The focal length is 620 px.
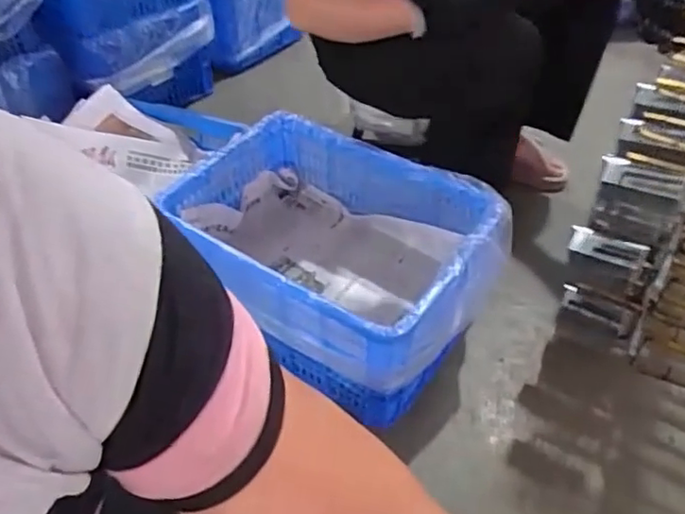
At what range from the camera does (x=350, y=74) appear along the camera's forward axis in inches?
48.98

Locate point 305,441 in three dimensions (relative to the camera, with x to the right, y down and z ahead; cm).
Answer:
(-1.9, 9.4, 31.6)

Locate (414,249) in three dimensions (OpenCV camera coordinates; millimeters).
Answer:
(134, -13, 1148)

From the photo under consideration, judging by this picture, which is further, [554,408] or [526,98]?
[526,98]

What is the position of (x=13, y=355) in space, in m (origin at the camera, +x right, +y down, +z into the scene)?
(-0.100, 0.030, 0.187)

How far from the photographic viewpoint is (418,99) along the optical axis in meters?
1.217

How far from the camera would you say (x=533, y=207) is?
133.4 centimetres

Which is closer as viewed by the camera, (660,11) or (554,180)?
(660,11)

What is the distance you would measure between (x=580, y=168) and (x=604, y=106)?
603 mm

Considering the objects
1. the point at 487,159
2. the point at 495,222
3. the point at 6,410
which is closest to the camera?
the point at 6,410

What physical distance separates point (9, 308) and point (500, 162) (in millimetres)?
1161

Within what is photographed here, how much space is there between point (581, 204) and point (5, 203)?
135.0 cm

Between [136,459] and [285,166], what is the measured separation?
1026 mm

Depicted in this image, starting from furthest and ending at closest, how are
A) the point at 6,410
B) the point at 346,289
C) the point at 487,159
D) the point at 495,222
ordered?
the point at 487,159
the point at 346,289
the point at 495,222
the point at 6,410

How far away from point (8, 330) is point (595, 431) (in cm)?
96.0

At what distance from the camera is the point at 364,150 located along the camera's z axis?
1.103 meters

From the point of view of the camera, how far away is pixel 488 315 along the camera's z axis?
45.63 inches

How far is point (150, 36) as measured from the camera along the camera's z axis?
1.479 m

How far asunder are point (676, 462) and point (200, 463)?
3.035 feet

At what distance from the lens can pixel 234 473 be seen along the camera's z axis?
0.264m

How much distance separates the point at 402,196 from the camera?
1.105 m

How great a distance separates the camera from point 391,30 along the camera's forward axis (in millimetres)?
944
